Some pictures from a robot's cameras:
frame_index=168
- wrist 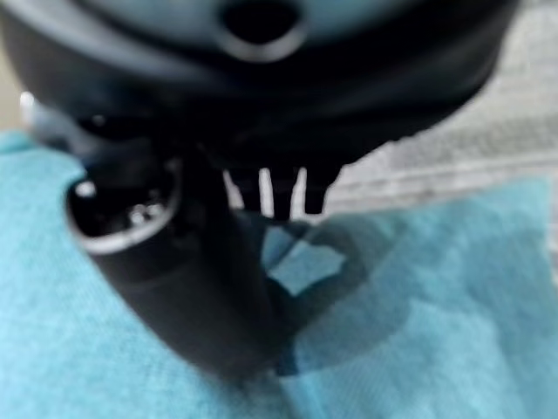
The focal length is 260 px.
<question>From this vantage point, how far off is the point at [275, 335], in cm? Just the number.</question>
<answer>9.6</answer>
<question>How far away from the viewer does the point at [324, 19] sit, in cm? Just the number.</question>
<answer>4.2</answer>
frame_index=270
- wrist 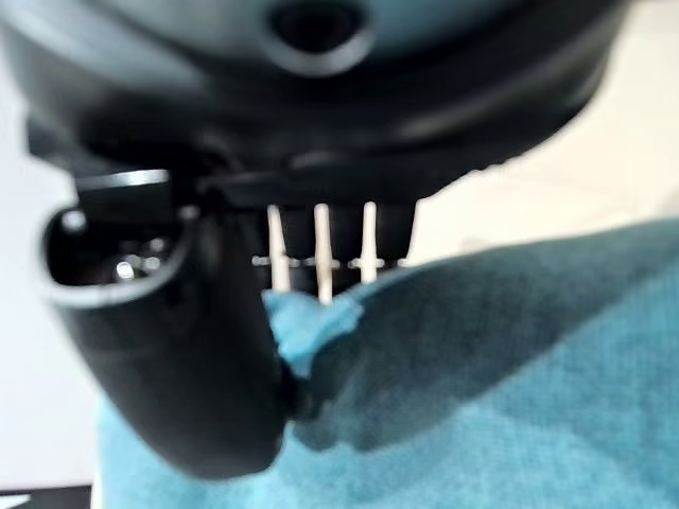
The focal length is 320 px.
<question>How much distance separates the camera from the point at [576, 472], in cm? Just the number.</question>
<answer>7.2</answer>
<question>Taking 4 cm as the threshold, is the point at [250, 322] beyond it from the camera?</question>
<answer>yes</answer>
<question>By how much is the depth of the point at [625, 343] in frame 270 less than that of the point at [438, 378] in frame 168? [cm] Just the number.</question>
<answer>2.7</answer>
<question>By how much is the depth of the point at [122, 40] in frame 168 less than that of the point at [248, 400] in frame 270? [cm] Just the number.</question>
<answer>2.7</answer>
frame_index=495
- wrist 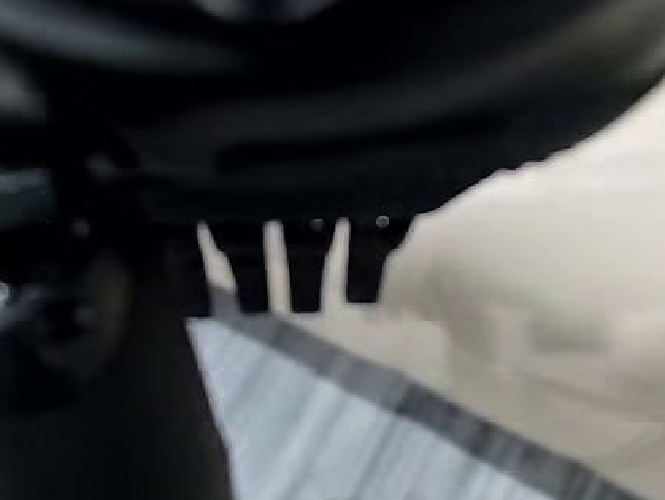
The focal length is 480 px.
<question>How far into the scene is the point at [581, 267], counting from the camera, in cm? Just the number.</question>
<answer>19.7</answer>
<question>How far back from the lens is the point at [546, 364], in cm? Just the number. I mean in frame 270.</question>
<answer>8.4</answer>
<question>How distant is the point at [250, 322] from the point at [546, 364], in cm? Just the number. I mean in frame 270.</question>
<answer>7.7</answer>
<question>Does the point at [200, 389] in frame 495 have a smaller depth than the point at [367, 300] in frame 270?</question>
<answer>yes</answer>
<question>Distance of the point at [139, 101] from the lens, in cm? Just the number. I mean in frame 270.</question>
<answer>4.7</answer>
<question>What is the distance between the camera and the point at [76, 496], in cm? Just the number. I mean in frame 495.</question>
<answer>5.5</answer>
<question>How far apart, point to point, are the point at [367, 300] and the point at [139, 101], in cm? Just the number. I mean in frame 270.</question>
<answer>7.4</answer>
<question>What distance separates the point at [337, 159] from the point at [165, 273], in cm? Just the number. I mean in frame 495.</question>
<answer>2.7</answer>
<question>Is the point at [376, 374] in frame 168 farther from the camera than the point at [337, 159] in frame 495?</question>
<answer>yes</answer>
